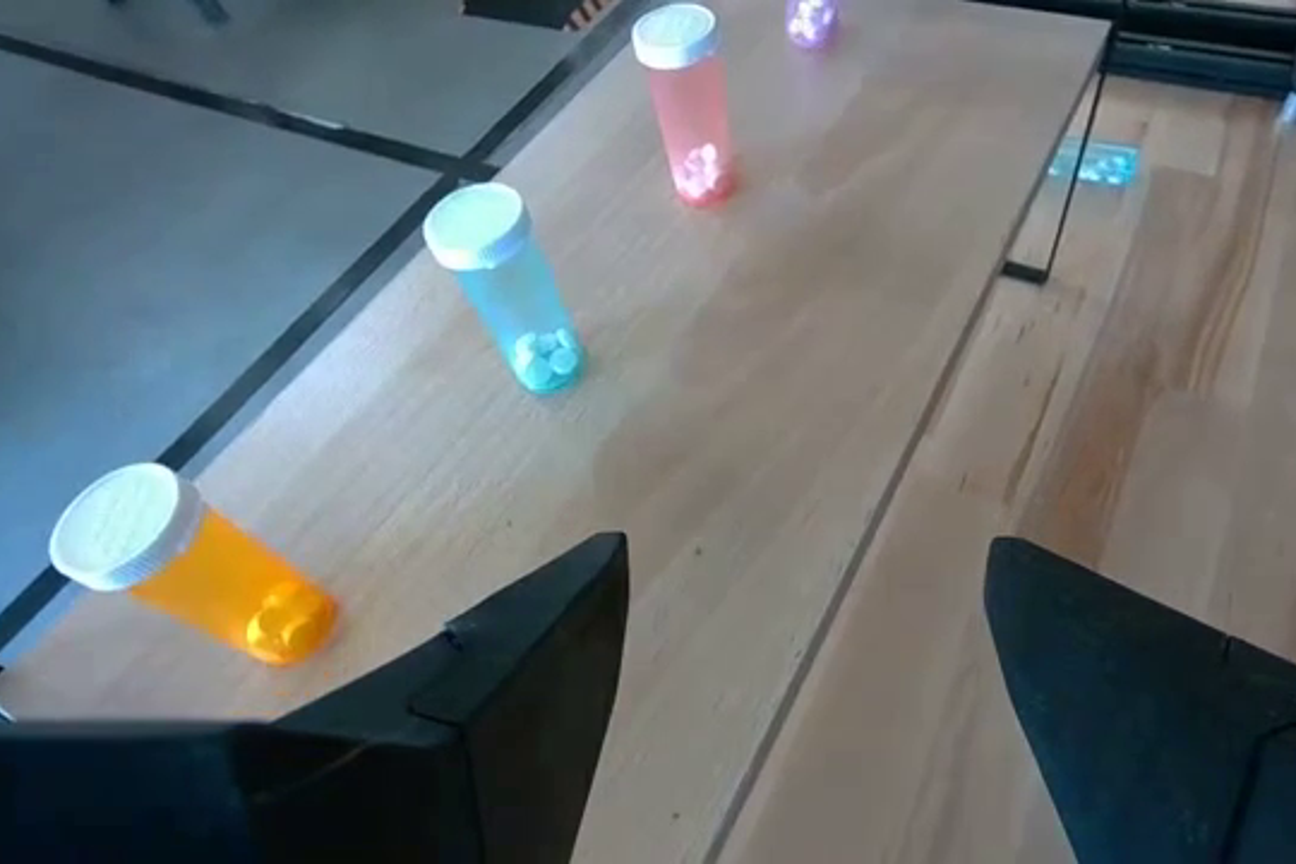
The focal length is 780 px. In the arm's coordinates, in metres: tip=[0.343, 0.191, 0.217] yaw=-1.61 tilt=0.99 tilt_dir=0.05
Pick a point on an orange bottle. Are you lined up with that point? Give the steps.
Orange bottle: at (195, 572)
Spot straight below the gripper: (846, 736)
Gap right in the picture ≈ -0.138 m
Gap up in the picture ≈ 0.027 m
Picture right, in the arm's axes = (cos(yaw), sin(yaw)) = (cos(-1.61), sin(-1.61)) = (-0.039, -0.999)
Picture up, in the arm's axes = (-sin(yaw), cos(yaw)) = (0.999, -0.039)
Move = gap right · picture right + gap up · picture up = -0.138 · (-0.039, -0.999) + 0.027 · (0.999, -0.039) = (0.032, 0.137) m
New position = tip + move = (0.343, 0.191) + (0.032, 0.137) = (0.375, 0.328) m
Length of the move = √(0.032² + 0.137²) = 0.141 m
Lined up (within 0.02 m)? 0.141 ≥ 0.02, so no
